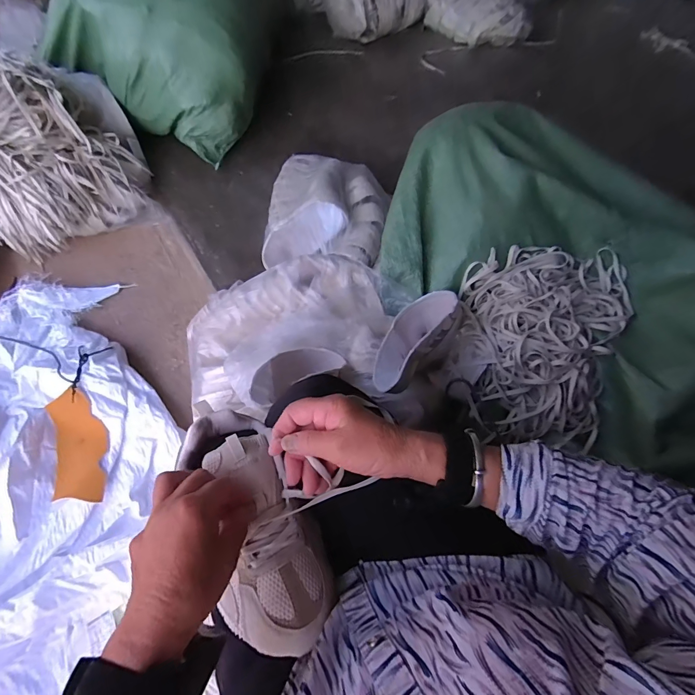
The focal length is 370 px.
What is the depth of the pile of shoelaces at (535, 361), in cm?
68.0
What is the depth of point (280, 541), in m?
0.325
